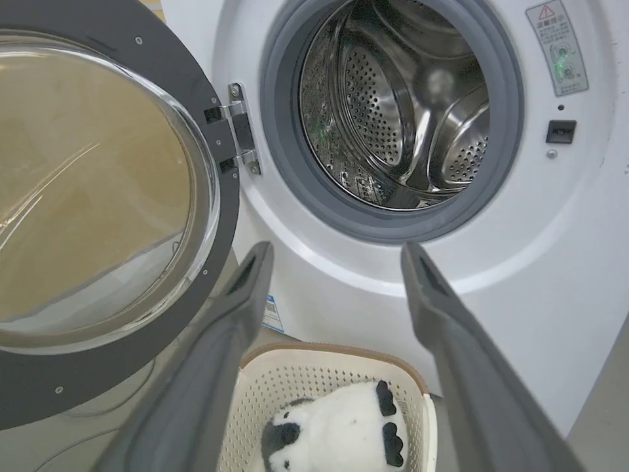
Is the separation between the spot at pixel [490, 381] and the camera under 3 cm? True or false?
false
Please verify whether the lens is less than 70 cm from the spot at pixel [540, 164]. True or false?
true
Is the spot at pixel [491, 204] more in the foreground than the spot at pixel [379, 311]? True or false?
true
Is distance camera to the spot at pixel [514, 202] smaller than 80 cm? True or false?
true
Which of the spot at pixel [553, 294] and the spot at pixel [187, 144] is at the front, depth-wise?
the spot at pixel [553, 294]
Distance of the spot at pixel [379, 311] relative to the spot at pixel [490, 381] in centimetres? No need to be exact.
47 cm
